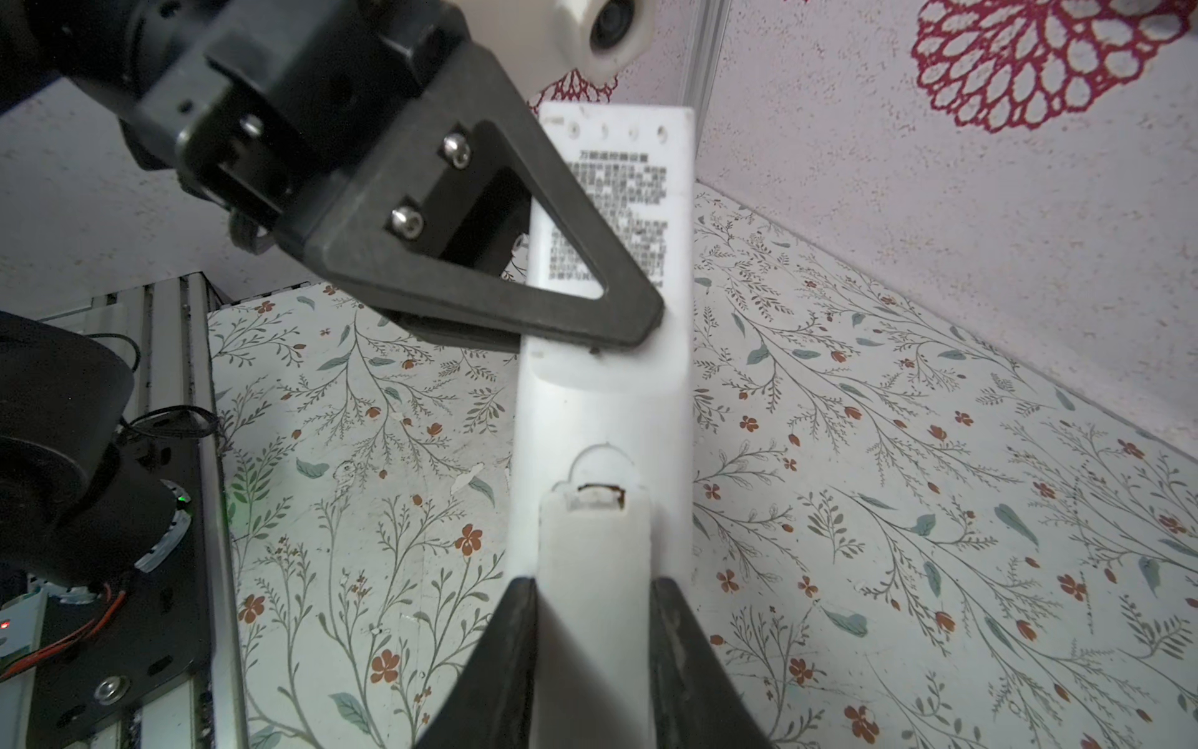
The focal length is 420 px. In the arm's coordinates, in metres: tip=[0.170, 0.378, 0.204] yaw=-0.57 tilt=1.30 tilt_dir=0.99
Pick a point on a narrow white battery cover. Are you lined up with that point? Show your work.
Narrow white battery cover: at (596, 538)
Going straight down, the gripper lands at: (589, 602)
Gap right in the picture ~ 0.001 m
Gap up in the picture ~ 0.006 m
Picture right, in the arm's axes = (cos(yaw), sin(yaw)) = (cos(-0.57), sin(-0.57)) = (0.842, -0.540)
Picture up, in the arm's axes = (-sin(yaw), cos(yaw)) = (0.540, 0.842)
Move = gap right * picture right + gap up * picture up = 0.001 * (0.842, -0.540) + 0.006 * (0.540, 0.842) = (0.004, 0.005) m
Goal = tip + move = (0.170, 0.378) + (0.004, 0.005) = (0.174, 0.383) m
Distance to move = sqrt(0.004**2 + 0.005**2) = 0.006 m
Lined up (within 0.02 m)? 0.006 < 0.02, so yes
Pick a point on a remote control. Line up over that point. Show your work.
Remote control: at (609, 401)
Going straight down, the gripper lands at: (589, 602)
Gap right in the picture ~ 0.005 m
Gap up in the picture ~ 0.039 m
Picture right, in the arm's axes = (cos(yaw), sin(yaw)) = (cos(-0.57), sin(-0.57)) = (0.842, -0.540)
Picture up, in the arm's axes = (-sin(yaw), cos(yaw)) = (0.540, 0.842)
Move = gap right * picture right + gap up * picture up = 0.005 * (0.842, -0.540) + 0.039 * (0.540, 0.842) = (0.025, 0.030) m
Goal = tip + move = (0.170, 0.378) + (0.025, 0.030) = (0.195, 0.408) m
Distance to move = sqrt(0.025**2 + 0.030**2) = 0.039 m
Lined up already (within 0.02 m)? 0.039 >= 0.02, so no
